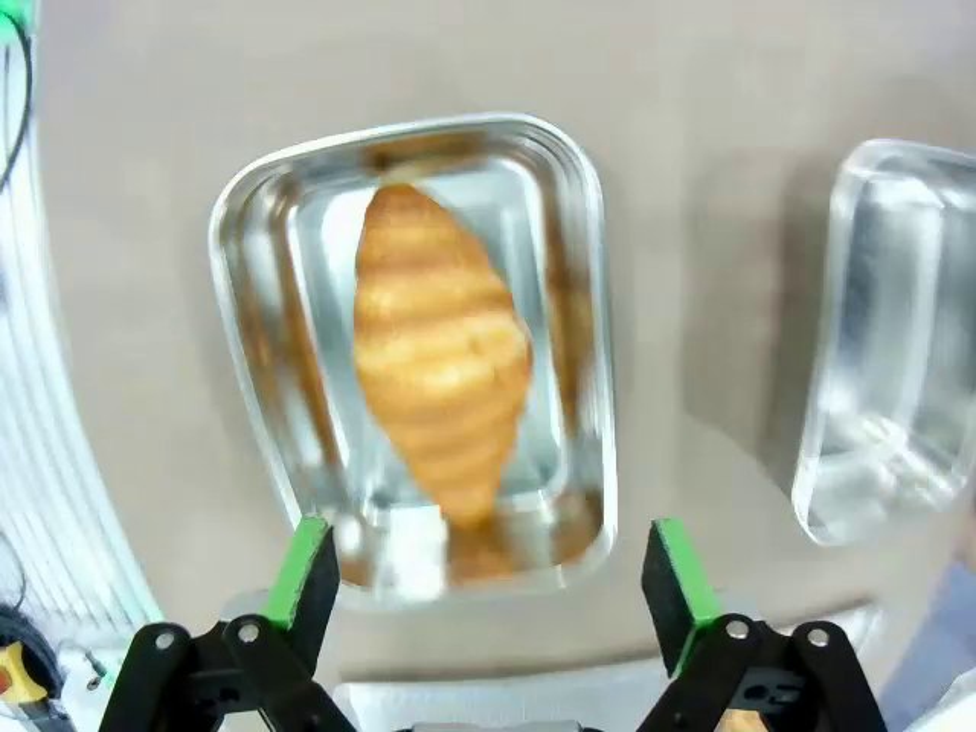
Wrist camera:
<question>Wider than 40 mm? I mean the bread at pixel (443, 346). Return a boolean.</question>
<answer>True</answer>
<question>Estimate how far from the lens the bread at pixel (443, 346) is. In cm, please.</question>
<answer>Approx. 19.5 cm</answer>
